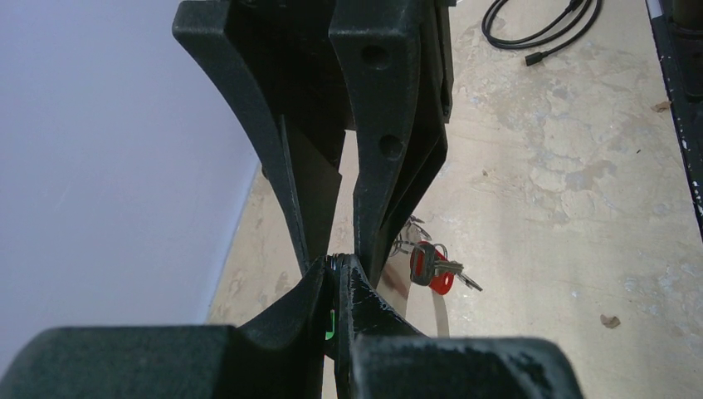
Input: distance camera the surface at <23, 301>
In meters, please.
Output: 0.515
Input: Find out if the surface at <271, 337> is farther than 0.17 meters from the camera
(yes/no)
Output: no
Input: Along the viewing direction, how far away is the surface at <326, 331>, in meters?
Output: 0.107
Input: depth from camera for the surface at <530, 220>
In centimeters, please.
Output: 38.9
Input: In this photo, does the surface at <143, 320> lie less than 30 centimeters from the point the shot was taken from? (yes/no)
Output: no
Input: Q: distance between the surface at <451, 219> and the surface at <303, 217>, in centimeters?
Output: 33.7
